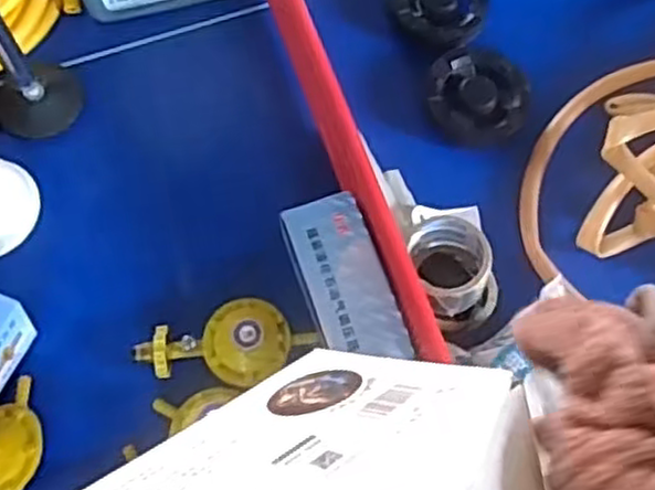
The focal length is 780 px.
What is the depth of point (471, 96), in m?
0.892
